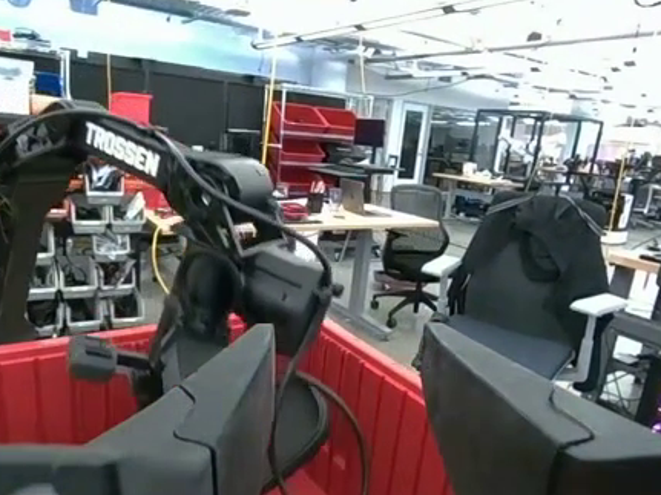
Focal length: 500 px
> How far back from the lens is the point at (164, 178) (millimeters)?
395
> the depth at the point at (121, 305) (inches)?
93.2
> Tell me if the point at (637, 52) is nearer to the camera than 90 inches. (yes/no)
No
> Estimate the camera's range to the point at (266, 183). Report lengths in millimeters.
421
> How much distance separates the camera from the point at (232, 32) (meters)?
5.610
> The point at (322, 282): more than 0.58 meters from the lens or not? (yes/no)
No
